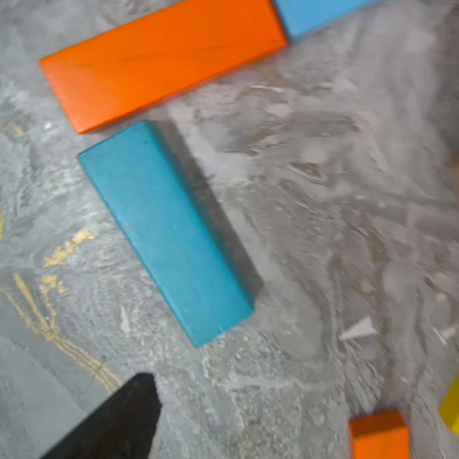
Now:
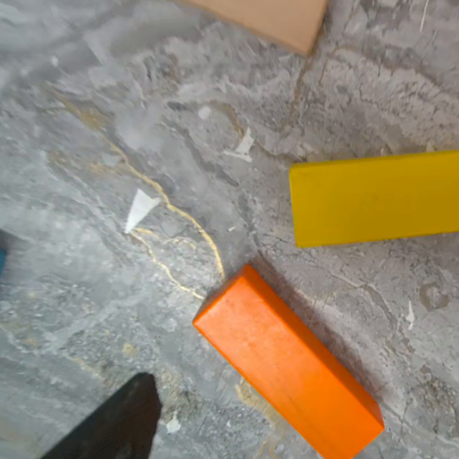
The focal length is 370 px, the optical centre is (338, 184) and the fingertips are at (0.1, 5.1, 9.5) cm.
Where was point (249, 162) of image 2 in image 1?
[443, 344]
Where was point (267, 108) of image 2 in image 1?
out of view
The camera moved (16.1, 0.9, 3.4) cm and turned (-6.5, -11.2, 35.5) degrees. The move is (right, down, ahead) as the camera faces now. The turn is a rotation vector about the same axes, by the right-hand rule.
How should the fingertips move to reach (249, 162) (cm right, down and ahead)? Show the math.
Match in image 1: (443, 344)
Lens distortion: small
Without the rotation = (443, 344) rotated by (6.5, 11.2, -35.5) degrees = (586, 194)
Disparity in x = 586 − 249 = 337 px
Pixels from centre = 586 − 338 = 248 px
Depth = (focal length × move right − pixels from centre × move ahead) / disparity = (370 × 16.1 − 248 × 3.4) / 337 = (5957 − 843.2) / 337 = 5113.8 / 337 = 15.2 cm
Right of the camera = (x − centre x) × depth / focal length = (249 − 338) × 15.2 / 370 = -3.7 cm
Down from the camera = (y − centre y) × depth / focal length = (162 − 184) × 15.2 / 370 = -0.9 cm
Offset = (right, down, depth) − fingertips = (-3.7, -0.9, 15.2) − (0.1, 5.1, 9.5) = (-3.8, -6.0, 5.7) cm
Between the fingers? no
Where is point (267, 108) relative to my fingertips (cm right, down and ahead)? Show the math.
Match in image 1: out of view, so can't triangulate
Depth ≈ 15.3 cm
Right of the camera ≈ -2.9 cm
Down from the camera ≈ -2.9 cm
Offset = (right, down, depth) − fingertips = (-2.9, -2.9, 15.3) − (0.1, 5.1, 9.5) = (-3.0, -8.0, 5.8) cm
Between the fingers? no
